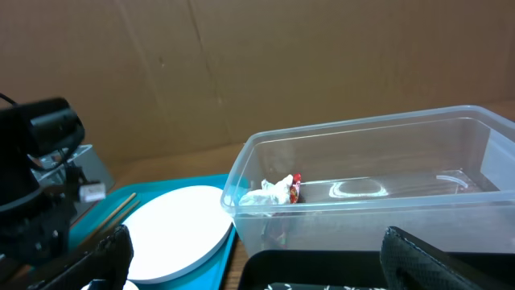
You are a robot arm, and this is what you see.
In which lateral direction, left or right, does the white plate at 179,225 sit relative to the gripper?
left

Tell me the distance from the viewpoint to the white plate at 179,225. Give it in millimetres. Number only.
406

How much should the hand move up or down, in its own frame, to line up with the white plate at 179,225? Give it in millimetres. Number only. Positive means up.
-214

